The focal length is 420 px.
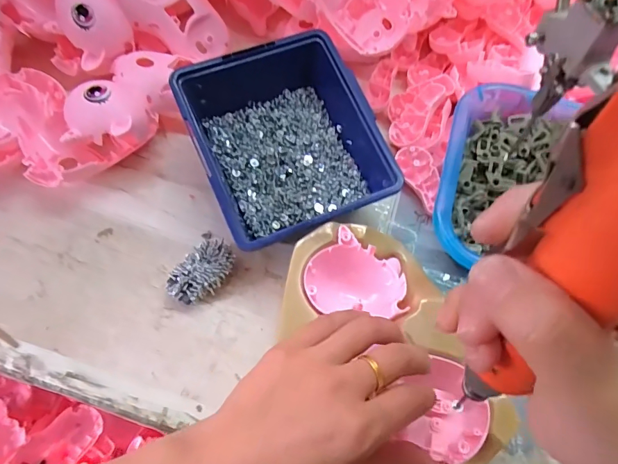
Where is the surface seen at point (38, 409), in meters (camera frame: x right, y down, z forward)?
(-0.402, 0.264, 0.624)

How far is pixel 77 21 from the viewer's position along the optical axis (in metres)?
0.365

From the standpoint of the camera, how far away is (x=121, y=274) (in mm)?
351

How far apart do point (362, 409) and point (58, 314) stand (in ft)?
0.843

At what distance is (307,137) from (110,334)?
234 mm

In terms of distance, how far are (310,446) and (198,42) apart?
0.368m

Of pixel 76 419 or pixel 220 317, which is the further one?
pixel 76 419

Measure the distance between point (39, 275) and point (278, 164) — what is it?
0.217m

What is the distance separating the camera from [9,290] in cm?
33.5

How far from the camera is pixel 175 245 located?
35.8 centimetres

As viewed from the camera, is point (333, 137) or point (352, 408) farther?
point (333, 137)

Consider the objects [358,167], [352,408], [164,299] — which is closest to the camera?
[352,408]

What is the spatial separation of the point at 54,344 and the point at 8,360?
0.111 ft

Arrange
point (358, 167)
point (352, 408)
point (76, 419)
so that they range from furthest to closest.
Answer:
1. point (76, 419)
2. point (358, 167)
3. point (352, 408)

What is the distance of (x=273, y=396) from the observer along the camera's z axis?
0.708ft

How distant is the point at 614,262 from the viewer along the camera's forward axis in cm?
11.4

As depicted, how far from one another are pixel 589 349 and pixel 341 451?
124mm

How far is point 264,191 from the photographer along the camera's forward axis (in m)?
0.372

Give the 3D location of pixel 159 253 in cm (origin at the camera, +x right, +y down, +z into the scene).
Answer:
(-12.7, 1.9, 35.7)

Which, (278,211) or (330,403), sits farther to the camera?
(278,211)

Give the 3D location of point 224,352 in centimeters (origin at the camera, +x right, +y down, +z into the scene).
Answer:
(-6.5, 9.3, 32.5)

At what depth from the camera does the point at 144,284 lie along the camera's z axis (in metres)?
0.348

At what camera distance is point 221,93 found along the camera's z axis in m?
0.365
